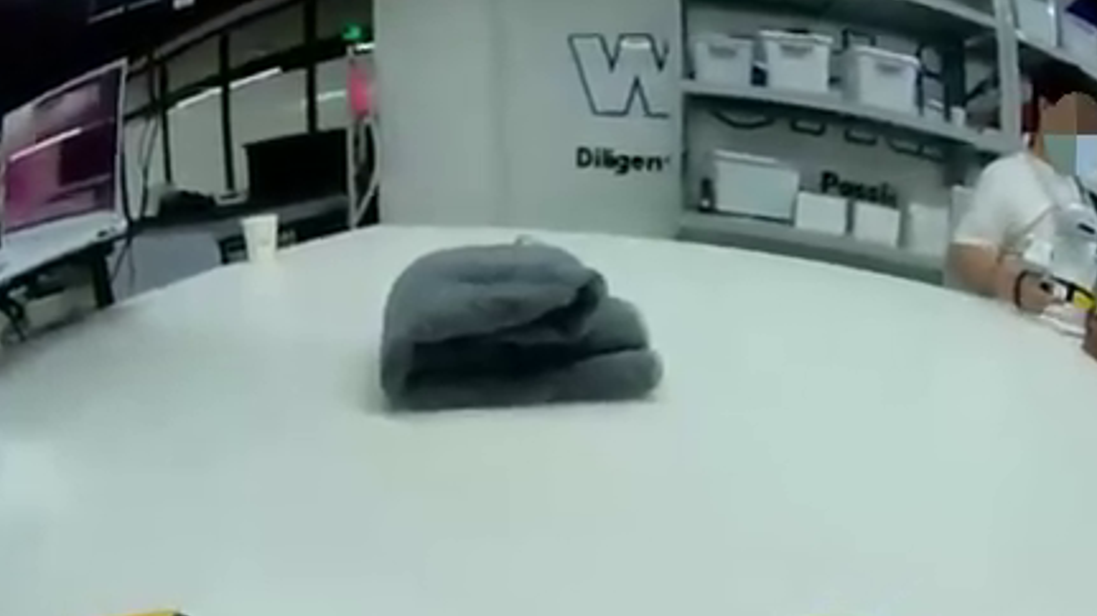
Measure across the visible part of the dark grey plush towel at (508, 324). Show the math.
Actual size ≈ 18.4 cm
Edge pixels: (383, 332), (637, 317)
Size in the image = √((637 - 383)² + (332 - 317)²) = 254 px
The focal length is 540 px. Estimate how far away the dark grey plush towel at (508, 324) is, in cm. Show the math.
Distance from the camera = focal length × actual size / size in the image = 540 × 18.4 / 254 = 39.1 cm
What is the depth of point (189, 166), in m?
4.185
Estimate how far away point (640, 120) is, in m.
2.420
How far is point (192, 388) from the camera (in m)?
0.420
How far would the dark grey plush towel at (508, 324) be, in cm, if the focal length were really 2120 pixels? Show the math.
Distance from the camera = focal length × actual size / size in the image = 2120 × 18.4 / 254 = 153.6 cm
